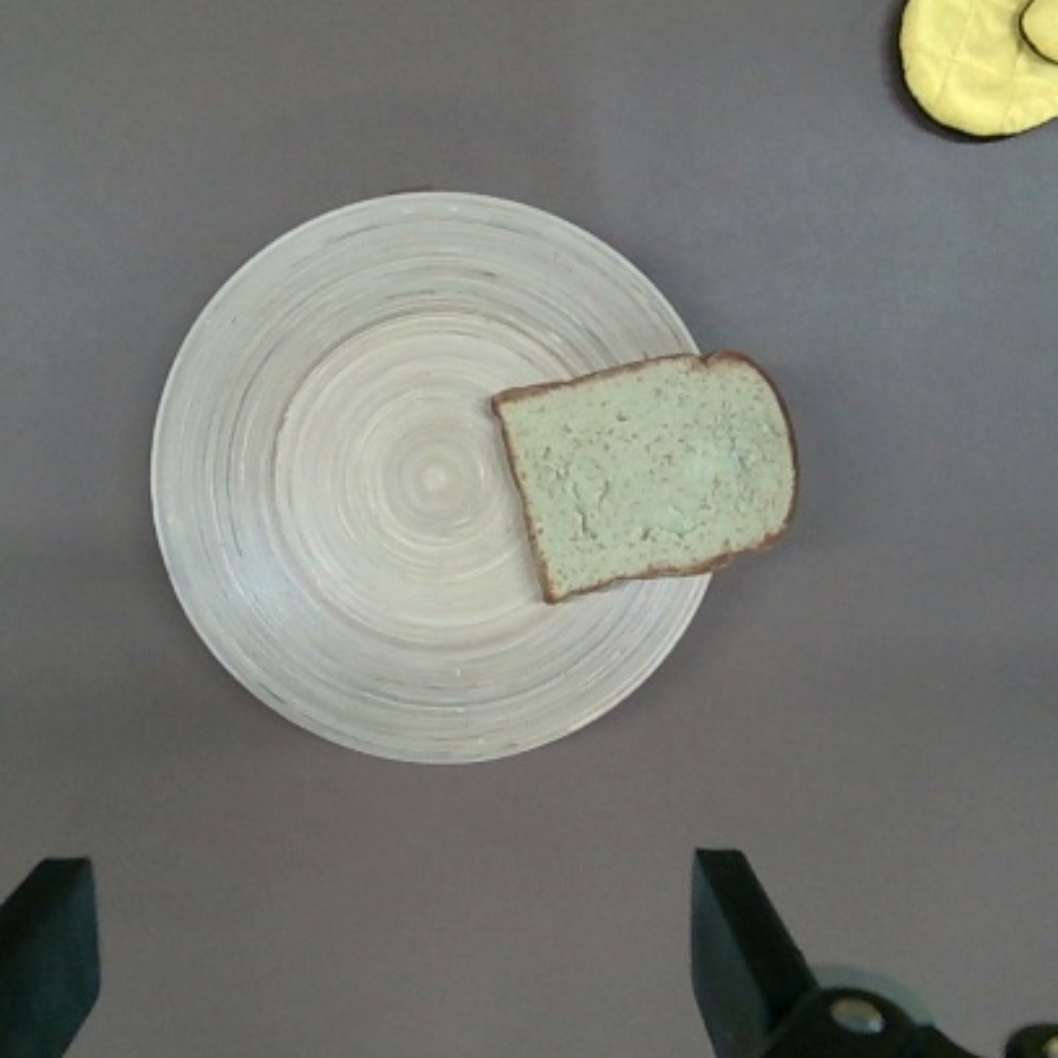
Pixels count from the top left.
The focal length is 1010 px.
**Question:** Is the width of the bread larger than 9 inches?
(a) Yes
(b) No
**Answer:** (b)

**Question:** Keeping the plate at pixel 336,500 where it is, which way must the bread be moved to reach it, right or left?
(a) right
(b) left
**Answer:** (b)

